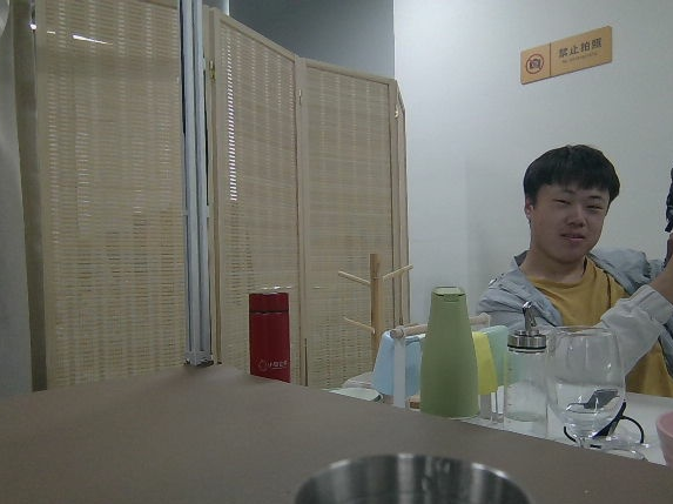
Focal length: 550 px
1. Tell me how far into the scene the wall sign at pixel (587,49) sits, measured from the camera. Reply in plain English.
The z-distance from the camera to the wall sign at pixel (587,49) is 2286 millimeters.
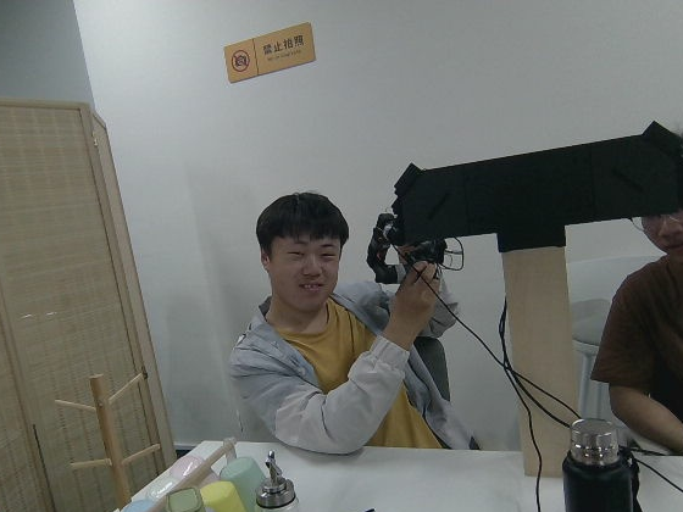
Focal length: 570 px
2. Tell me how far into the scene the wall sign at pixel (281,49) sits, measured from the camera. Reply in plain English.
The z-distance from the camera to the wall sign at pixel (281,49) is 2310 millimeters.
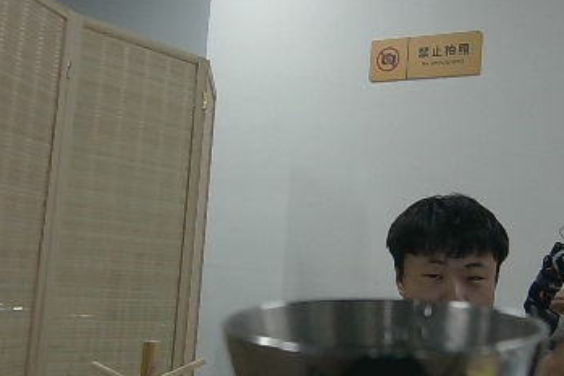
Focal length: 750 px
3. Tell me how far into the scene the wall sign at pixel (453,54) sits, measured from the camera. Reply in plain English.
The z-distance from the camera to the wall sign at pixel (453,54) is 2503 millimeters.
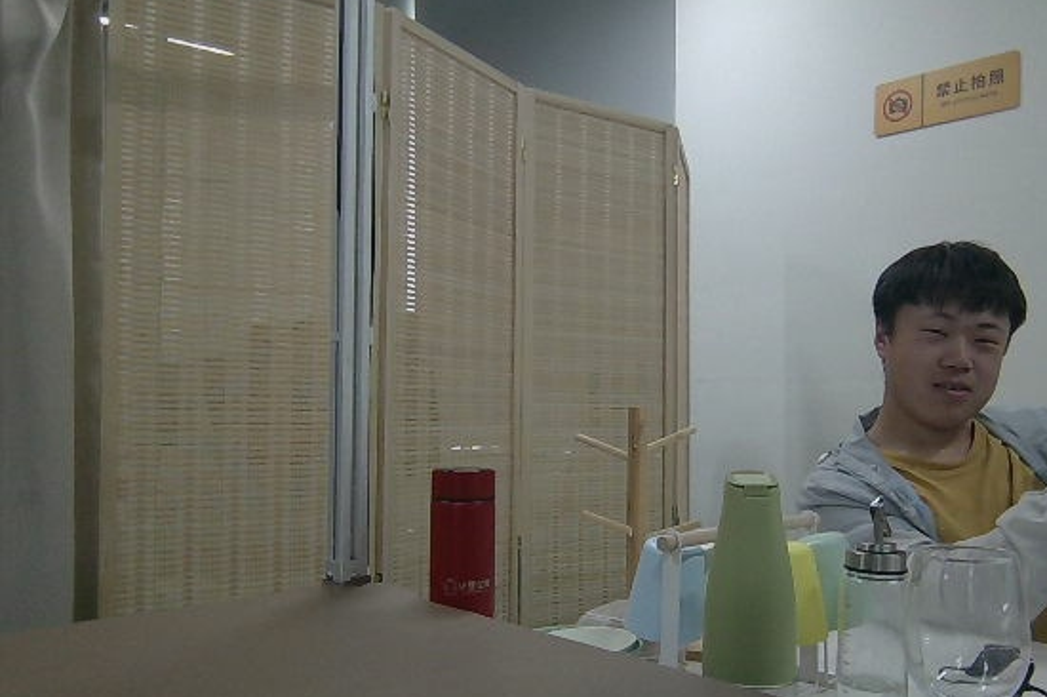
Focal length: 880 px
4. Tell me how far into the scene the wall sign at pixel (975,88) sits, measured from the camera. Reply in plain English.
The z-distance from the camera to the wall sign at pixel (975,88) is 2347 millimeters.
